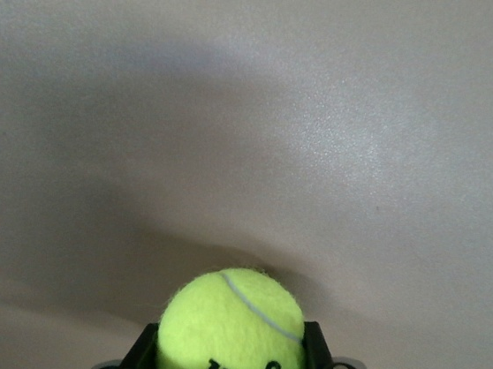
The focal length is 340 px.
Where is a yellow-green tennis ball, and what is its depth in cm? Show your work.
Position in the image: (231, 352)
Edge pixels: (158, 346), (301, 346)
Apparent span = 301 - 158 = 143 px
Physical span ≈ 5.5 cm
Depth = focal length * physical span / apparent span = 340 * 5.5 / 143 = 13.1 cm
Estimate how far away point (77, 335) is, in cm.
17.7
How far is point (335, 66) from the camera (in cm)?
14.6
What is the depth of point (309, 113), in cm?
15.1
